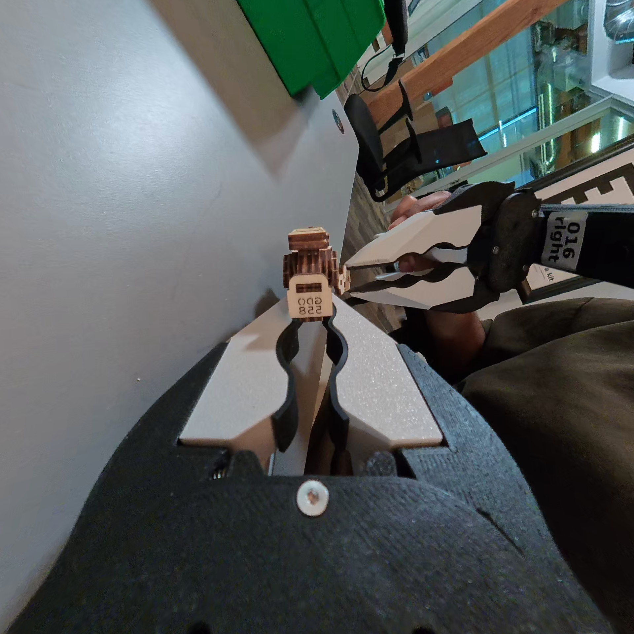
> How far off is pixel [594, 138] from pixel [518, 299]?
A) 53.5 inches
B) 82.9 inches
B
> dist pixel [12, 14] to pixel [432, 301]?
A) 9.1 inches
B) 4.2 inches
A
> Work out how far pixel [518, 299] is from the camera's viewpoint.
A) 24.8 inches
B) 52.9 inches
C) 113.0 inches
C
